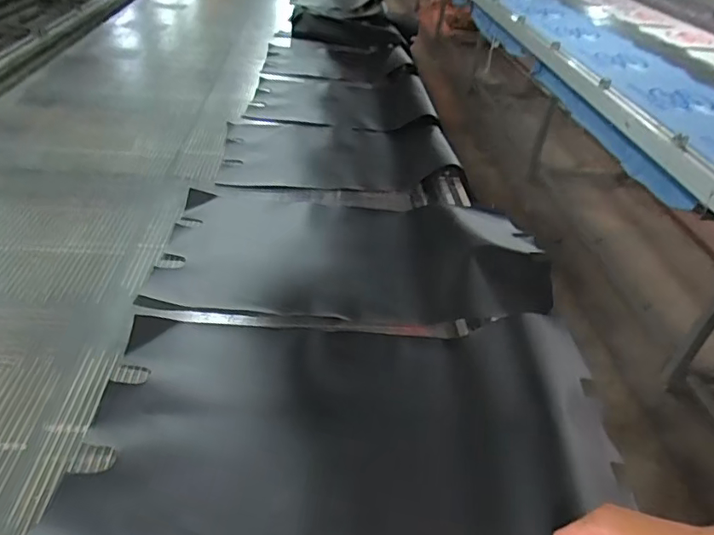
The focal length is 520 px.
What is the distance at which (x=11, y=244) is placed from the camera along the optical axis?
918 millimetres

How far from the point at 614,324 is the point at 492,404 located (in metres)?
1.559

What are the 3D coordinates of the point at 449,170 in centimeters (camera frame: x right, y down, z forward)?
(21.2, -22.2, 119.1)

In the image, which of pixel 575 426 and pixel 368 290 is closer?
pixel 575 426

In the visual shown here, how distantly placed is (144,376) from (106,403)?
0.056m

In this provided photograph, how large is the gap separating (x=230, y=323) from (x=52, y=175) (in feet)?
1.951

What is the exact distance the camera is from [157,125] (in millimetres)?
1381

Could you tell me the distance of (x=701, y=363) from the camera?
6.068 feet

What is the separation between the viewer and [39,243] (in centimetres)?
92.1

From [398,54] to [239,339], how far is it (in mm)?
1424

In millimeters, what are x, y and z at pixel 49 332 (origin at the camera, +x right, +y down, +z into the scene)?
(-444, 94, 750)

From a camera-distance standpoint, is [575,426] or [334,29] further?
[334,29]

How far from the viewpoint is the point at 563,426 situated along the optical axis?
0.689 m

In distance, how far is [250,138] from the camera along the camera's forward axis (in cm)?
132.2

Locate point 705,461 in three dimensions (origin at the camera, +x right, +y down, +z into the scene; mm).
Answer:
(1091, 606, 1624)

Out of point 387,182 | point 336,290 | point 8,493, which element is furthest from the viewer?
point 387,182

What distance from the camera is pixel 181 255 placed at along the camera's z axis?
0.915m

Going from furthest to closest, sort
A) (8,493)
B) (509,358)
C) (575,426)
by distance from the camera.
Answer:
(509,358) → (575,426) → (8,493)

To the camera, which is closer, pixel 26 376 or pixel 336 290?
pixel 26 376

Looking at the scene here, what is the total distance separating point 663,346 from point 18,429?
6.634 ft

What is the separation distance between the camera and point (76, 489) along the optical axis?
1.889 feet

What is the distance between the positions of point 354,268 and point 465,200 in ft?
1.201

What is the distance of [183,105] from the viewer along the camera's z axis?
1.419 m
